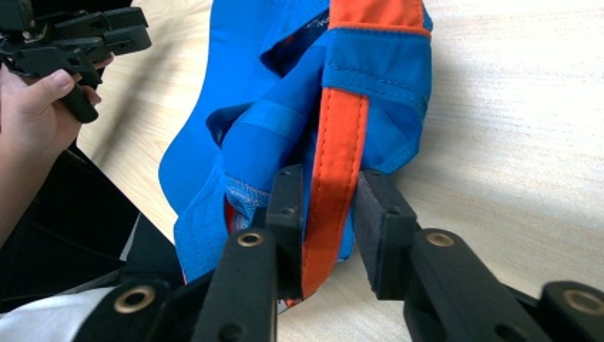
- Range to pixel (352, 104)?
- 0.095 m or so.
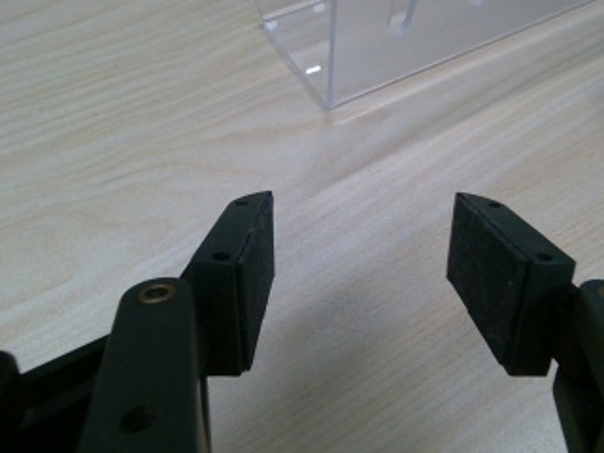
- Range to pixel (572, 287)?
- 0.069 m or so.
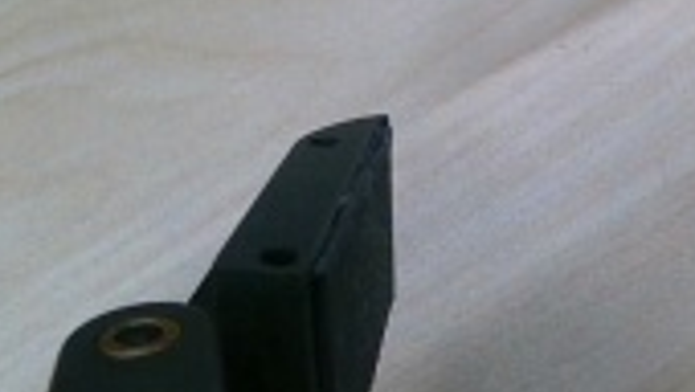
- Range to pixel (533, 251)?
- 0.127 m or so.
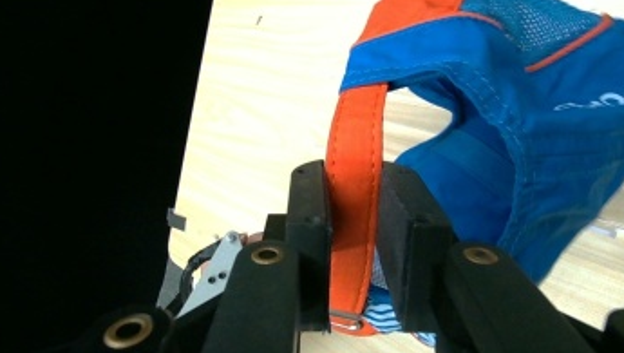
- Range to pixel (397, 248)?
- 0.083 m or so.
